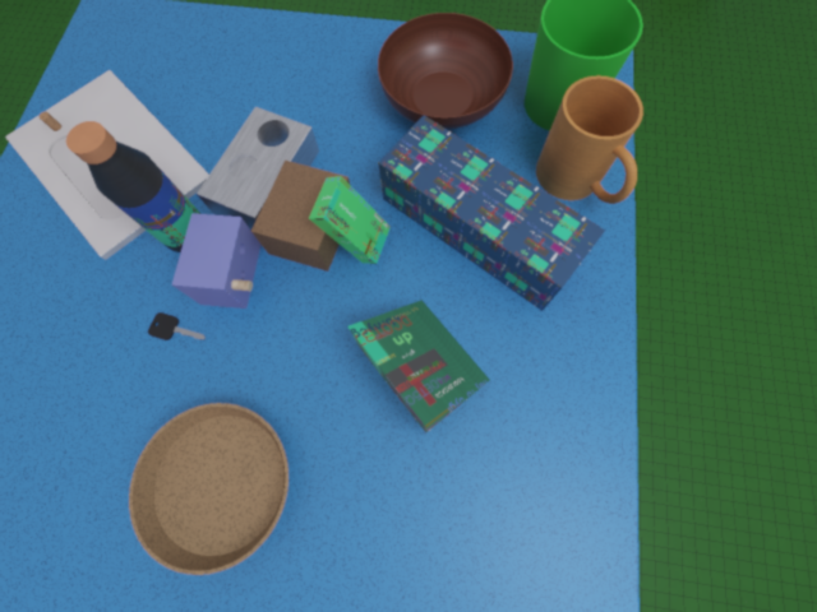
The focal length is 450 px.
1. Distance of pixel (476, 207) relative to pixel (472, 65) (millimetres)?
232mm
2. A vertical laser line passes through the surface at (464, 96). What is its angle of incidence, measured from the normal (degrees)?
0 deg
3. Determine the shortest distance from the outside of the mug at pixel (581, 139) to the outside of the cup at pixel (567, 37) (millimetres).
12mm
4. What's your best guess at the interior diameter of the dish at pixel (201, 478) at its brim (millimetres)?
129mm
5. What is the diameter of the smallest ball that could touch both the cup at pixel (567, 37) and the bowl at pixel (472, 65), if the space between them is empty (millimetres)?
19mm
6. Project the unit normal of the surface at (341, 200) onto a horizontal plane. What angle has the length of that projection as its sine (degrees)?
59 deg
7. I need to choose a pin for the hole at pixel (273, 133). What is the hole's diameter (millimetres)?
35mm
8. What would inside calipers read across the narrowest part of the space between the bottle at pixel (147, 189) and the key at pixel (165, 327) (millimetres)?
68mm
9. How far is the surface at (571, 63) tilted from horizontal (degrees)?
88 deg
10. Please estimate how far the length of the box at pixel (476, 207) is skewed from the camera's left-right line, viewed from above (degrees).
39 deg
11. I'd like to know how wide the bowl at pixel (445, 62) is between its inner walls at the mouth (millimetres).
145mm
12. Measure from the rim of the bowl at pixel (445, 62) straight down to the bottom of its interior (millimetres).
46mm
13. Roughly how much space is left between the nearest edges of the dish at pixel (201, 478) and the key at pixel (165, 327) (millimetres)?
74mm
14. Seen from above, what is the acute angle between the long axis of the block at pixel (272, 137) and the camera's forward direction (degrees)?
28 deg
